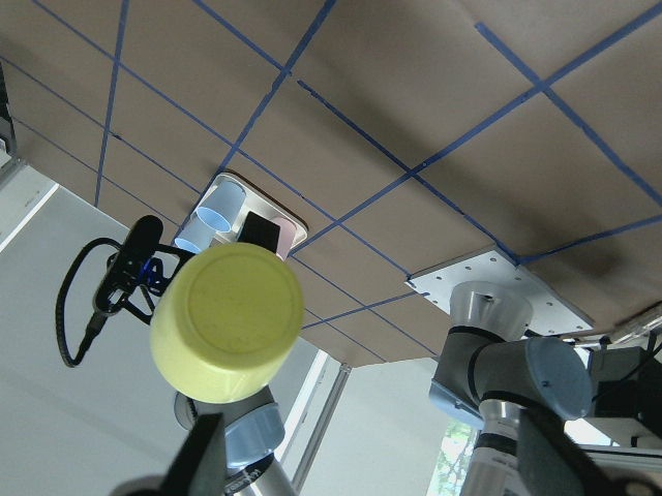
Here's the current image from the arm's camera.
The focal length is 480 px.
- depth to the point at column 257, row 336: 13.1 in
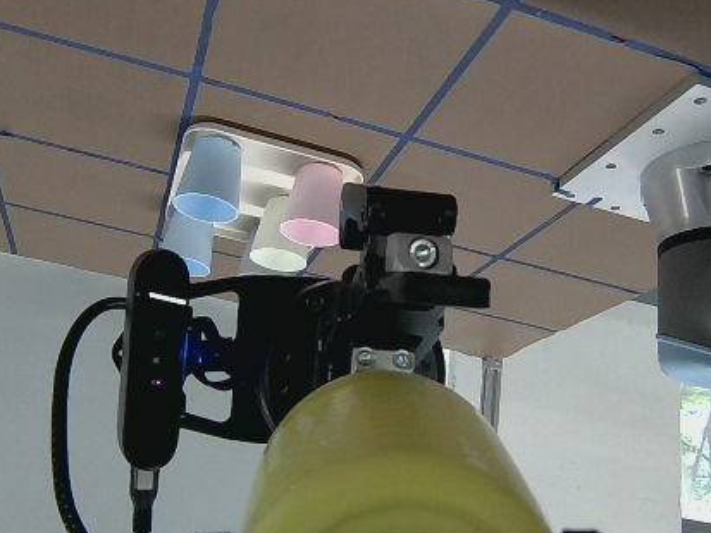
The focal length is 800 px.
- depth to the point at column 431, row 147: 35.7 in
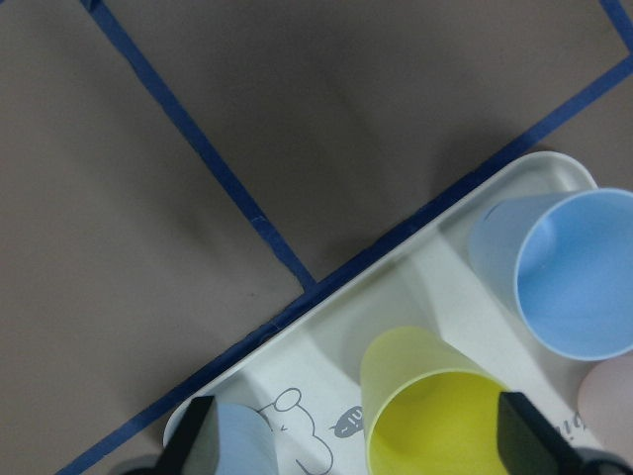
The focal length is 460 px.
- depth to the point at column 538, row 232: 10.7 in
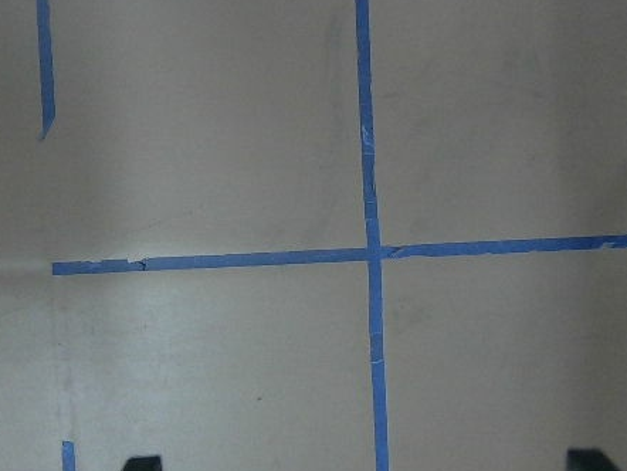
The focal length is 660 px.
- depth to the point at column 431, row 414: 20.3 in
